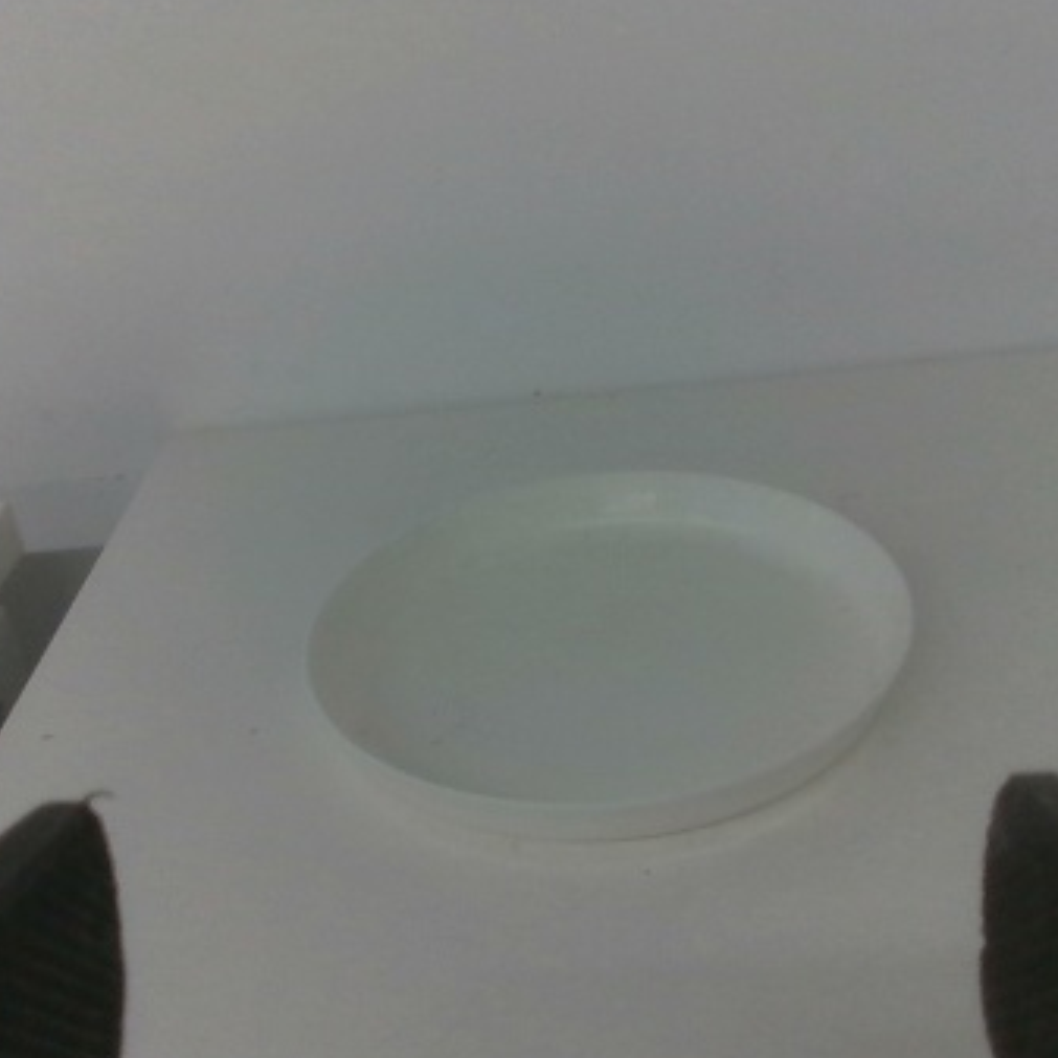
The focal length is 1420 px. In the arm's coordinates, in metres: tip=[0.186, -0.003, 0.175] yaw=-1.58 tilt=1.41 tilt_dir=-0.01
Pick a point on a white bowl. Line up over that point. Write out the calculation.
White bowl: pixel (613, 651)
Where the gripper would land: below the picture
Error right in the picture ≈ 0.019 m
Error up in the picture ≈ 0.280 m
Picture right, in the arm's axes = (cos(yaw), sin(yaw)) = (cos(-1.58), sin(-1.58)) = (-0.009, -1.000)
Picture up, in the arm's axes = (-sin(yaw), cos(yaw)) = (1.000, -0.009)
Move = error right × picture right + error up × picture up = 0.019 × (-0.009, -1.000) + 0.280 × (1.000, -0.009) = (0.280, -0.022) m
Target = tip + move = (0.186, -0.003) + (0.280, -0.022) = (0.466, -0.025) m
Length of the move = √(0.280² + (-0.022)²) = 0.281 m
Lined up before the move (within 0.02 m)? 0.281 ≥ 0.02, so no
